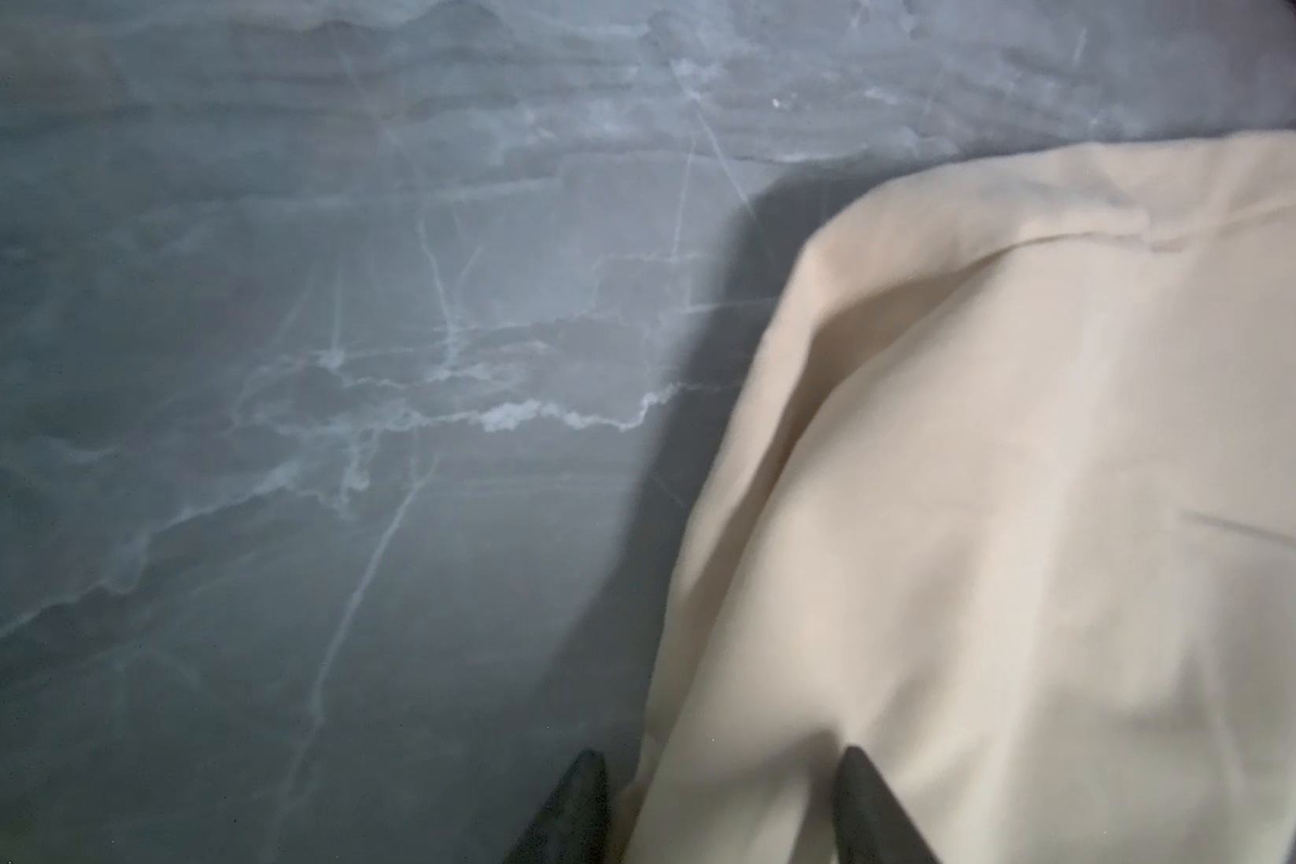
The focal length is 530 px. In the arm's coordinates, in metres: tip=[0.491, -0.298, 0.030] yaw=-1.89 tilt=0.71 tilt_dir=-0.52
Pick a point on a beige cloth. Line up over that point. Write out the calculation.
Beige cloth: at (1098, 533)
Spot straight below the gripper: (720, 783)
Offset right in the image ≈ 0.082 m
Offset up in the image ≈ 0.043 m
Image right, in the arm's axes = (cos(yaw), sin(yaw)) = (cos(-1.89), sin(-1.89)) = (-0.314, -0.949)
Image up, in the arm's axes = (-sin(yaw), cos(yaw)) = (0.949, -0.314)
Move = offset right × image right + offset up × image up = 0.082 × (-0.314, -0.949) + 0.043 × (0.949, -0.314) = (0.015, -0.091) m
New position = tip + move = (0.491, -0.298) + (0.015, -0.091) = (0.506, -0.389) m
Distance to move = √(0.015² + (-0.091)²) = 0.092 m
Lined up before moving (within 0.02 m)? 0.092 ≥ 0.02, so no
